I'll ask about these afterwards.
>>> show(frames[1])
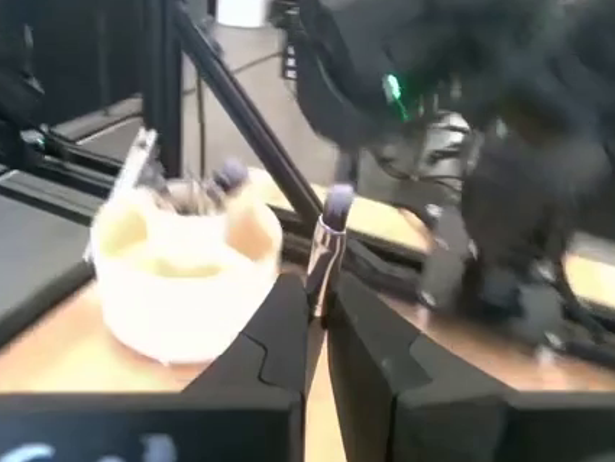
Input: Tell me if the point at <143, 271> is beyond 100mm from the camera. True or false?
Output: true
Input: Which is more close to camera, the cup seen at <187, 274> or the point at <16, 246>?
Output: the cup seen at <187, 274>
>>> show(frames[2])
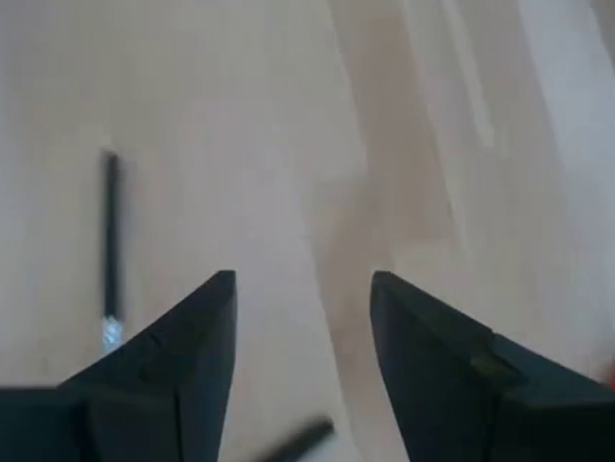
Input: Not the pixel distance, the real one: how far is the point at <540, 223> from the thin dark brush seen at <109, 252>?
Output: 264mm
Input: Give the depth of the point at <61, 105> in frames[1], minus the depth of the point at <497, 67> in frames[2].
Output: 2242mm
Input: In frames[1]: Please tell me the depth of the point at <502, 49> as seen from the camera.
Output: 229mm
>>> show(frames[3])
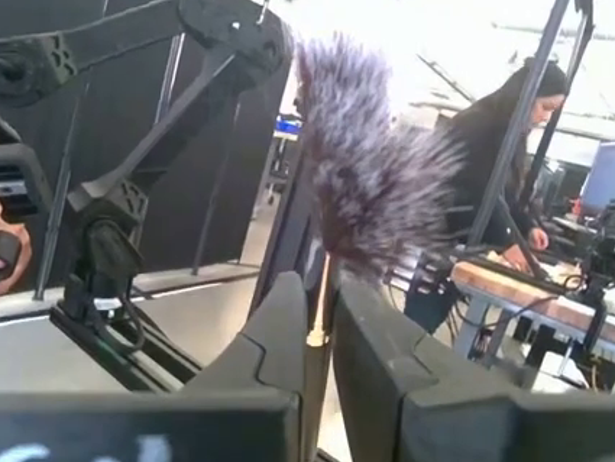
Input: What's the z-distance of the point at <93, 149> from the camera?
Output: 2136mm
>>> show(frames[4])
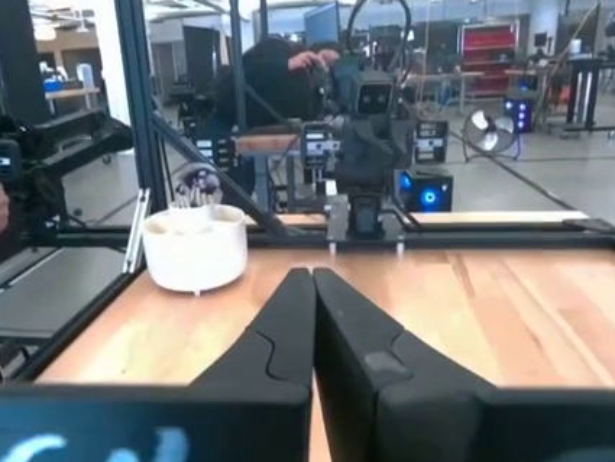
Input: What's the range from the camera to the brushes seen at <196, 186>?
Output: 649mm
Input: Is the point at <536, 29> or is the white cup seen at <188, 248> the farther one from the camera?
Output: the point at <536, 29>
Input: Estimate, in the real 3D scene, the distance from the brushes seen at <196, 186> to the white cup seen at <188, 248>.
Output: 97mm
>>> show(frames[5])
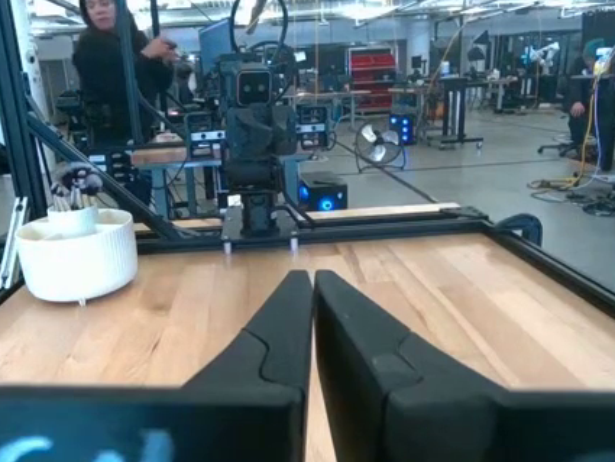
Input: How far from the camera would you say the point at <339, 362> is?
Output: 81mm
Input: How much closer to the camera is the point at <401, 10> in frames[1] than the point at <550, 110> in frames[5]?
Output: 4212mm
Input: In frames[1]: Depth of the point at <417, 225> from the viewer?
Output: 615mm
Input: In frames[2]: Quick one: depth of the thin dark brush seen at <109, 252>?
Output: 225mm
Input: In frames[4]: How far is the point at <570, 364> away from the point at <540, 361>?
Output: 27mm
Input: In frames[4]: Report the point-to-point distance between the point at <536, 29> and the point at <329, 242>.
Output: 3954mm
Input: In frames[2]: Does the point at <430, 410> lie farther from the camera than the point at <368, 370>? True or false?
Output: false
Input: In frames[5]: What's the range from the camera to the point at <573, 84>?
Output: 3725mm
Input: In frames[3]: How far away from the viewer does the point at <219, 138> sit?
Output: 2702mm
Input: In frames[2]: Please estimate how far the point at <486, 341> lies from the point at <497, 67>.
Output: 300mm
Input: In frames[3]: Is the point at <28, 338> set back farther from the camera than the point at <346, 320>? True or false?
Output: true
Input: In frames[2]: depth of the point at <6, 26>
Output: 228mm
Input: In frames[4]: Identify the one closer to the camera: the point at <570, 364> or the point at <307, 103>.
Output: the point at <570, 364>
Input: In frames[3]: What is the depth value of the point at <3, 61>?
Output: 385mm
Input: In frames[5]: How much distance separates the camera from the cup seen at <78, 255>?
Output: 546mm
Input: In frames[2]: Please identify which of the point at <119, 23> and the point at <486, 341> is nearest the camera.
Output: the point at <486, 341>
